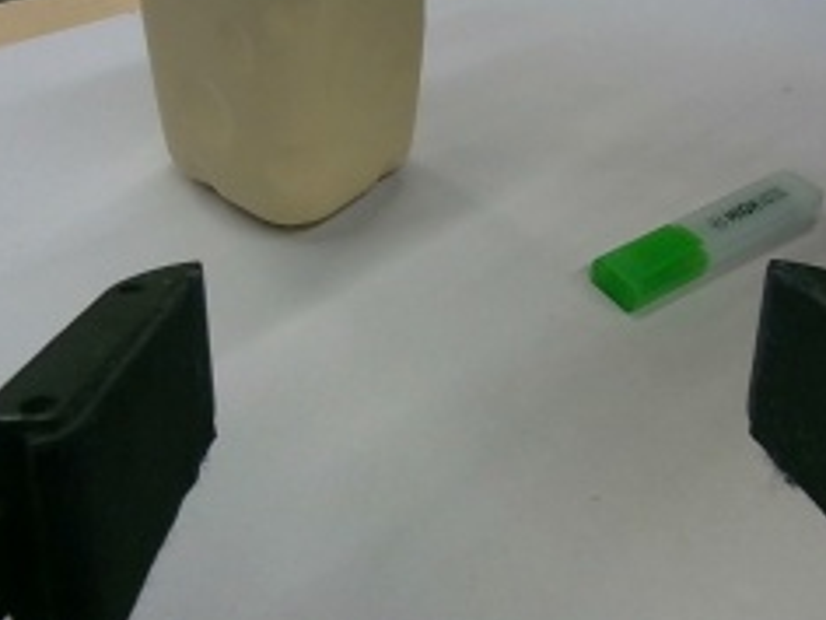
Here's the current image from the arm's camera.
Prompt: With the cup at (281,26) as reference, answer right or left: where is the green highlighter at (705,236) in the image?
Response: Right.

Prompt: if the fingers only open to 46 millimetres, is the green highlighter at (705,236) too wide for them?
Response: No.

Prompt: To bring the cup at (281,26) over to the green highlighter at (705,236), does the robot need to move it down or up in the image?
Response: Down.

